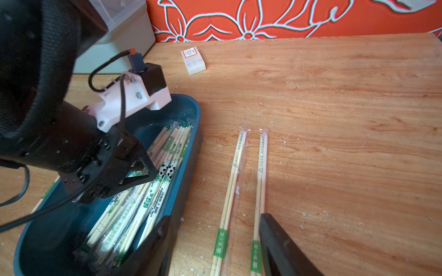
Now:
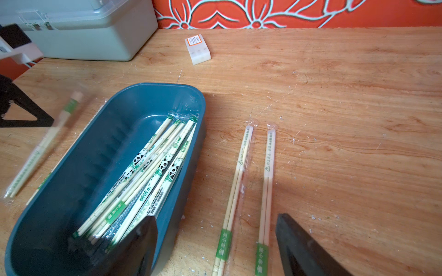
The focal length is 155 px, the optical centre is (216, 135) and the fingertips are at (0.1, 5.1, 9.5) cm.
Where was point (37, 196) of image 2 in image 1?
[42, 204]
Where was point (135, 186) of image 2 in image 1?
[138, 193]
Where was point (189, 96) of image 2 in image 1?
[185, 104]
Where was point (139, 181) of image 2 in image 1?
[141, 188]
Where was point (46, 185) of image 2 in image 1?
[51, 194]
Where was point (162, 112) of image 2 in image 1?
[160, 120]
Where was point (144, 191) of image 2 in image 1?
[147, 197]
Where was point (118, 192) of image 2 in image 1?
[122, 201]
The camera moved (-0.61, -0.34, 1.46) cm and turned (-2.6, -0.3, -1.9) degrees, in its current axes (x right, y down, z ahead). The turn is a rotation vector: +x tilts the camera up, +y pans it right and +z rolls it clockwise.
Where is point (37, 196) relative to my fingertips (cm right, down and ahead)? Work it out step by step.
Same point in image 1: (42, 204)
Lens distortion: small
With the camera's turn undone = (42, 204) rotated by (2.6, 0.3, 1.9) degrees = (45, 190)
Shift in x = 45 - 37 = 8 px, too small to triangulate
Estimated depth ≈ 17.6 cm
Right of the camera ≈ -20.4 cm
Down from the camera ≈ 6.5 cm
From the fingertips = (right, down, depth) - fingertips = (-20.4, 6.5, 17.6) - (0.1, 5.1, 9.5) = (-20.5, 1.4, 8.1) cm
Between the fingers? no
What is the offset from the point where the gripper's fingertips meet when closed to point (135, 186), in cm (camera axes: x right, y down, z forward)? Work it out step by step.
Same point in image 1: (138, 193)
Lens distortion: small
With the camera's turn undone = (138, 193) rotated by (2.6, 0.3, 1.9) degrees = (138, 182)
Shift in y = 182 - 186 = -4 px, too small to triangulate
Estimated depth ≈ 22.6 cm
Right of the camera ≈ -11.8 cm
Down from the camera ≈ 7.1 cm
From the fingertips = (right, down, depth) - fingertips = (-11.8, 7.1, 22.6) - (0.1, 5.1, 9.5) = (-11.9, 2.0, 13.1) cm
Between the fingers? no
